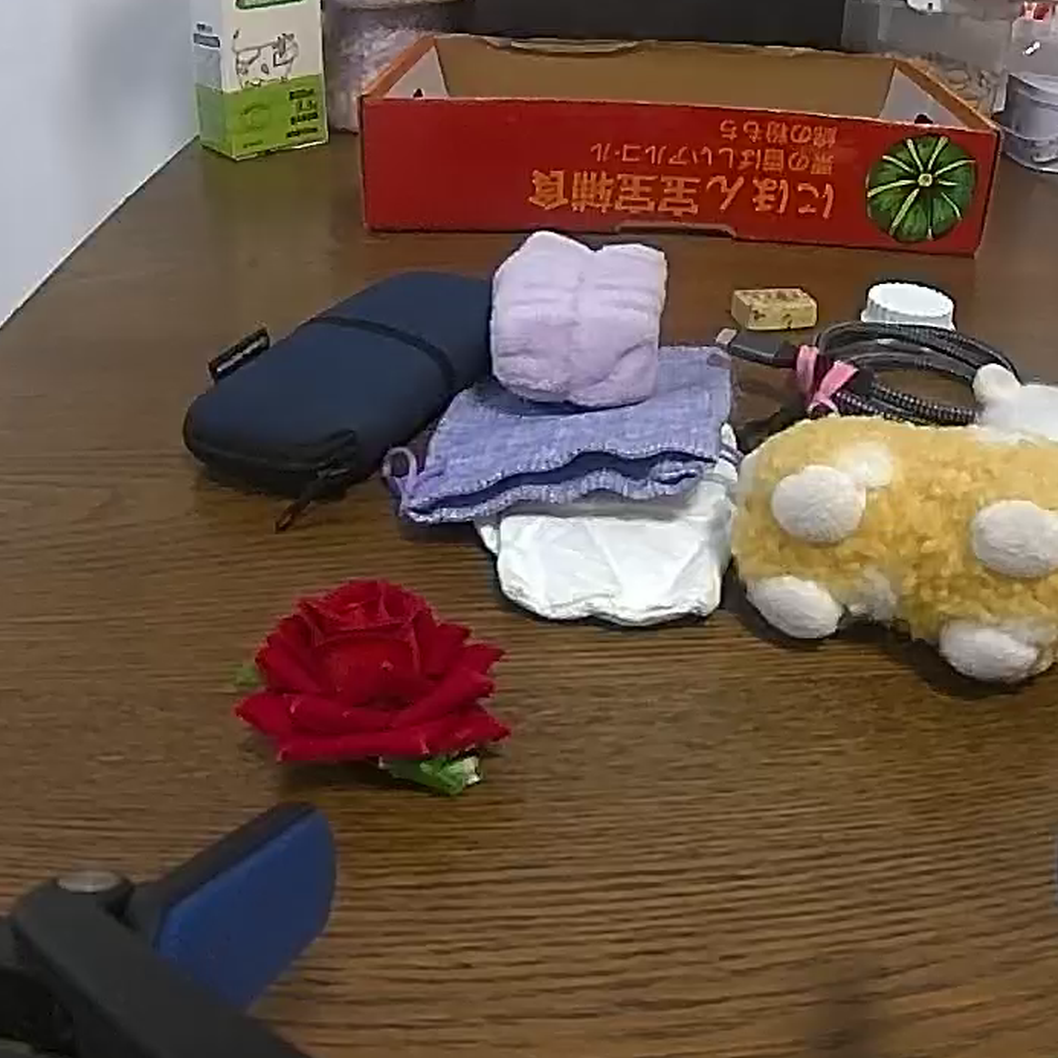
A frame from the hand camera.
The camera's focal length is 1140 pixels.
Input: Counting pixel rows from the top of the image, which of the white packet seen at 608,562 or the navy pouch seen at 318,393 has the lower row index?
Output: the navy pouch
Input: To make the centring error on the navy pouch seen at 318,393 worse, should the camera be rotated right or left?
Output: right
Input: To slip past the yellow-and-white plush sheep seen at 938,529 without contact, should the gripper travel along the left or right part of the frame?
Output: left
Input: Would pulling the red rose seen at 371,683 toward the white packet seen at 608,562 mean dragging it to the left in the image?
Output: no
Input: After a horizontal flip of this frame, like a selfie preview, where would the yellow-and-white plush sheep seen at 938,529 appear: left or right?
Output: left
